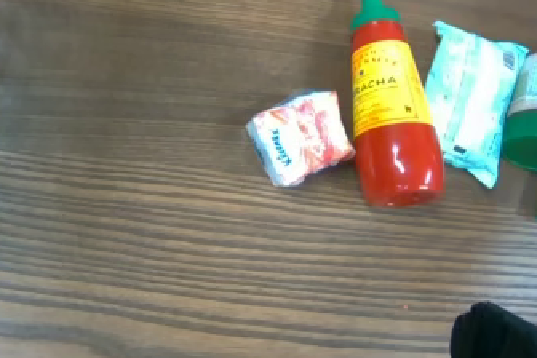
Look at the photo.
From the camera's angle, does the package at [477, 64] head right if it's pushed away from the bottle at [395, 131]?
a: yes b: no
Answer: a
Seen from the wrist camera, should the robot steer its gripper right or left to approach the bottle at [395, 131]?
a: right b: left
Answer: a
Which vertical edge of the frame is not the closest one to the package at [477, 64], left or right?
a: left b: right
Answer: a
